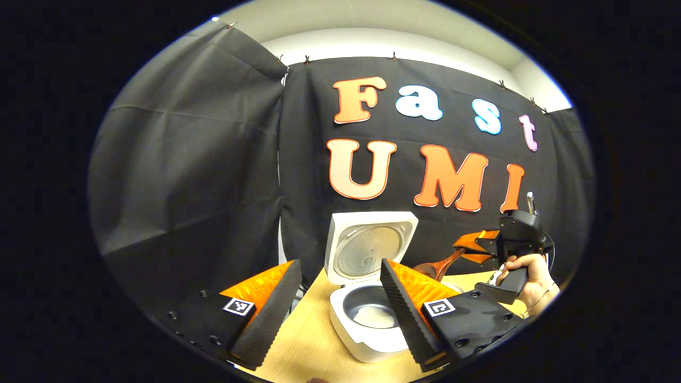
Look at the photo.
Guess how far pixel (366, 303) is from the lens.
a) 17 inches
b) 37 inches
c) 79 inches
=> a
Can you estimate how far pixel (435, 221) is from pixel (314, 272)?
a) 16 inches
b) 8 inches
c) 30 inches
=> c
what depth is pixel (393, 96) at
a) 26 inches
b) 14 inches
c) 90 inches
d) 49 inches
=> a
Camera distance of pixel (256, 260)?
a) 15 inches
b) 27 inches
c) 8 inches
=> b
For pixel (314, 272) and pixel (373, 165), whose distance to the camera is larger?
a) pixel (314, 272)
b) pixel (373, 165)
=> a
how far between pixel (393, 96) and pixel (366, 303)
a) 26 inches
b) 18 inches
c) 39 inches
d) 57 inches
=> c
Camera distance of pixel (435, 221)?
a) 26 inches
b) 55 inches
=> a
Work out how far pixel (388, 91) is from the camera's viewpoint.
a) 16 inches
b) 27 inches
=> b
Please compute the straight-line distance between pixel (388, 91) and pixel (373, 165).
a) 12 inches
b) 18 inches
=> b
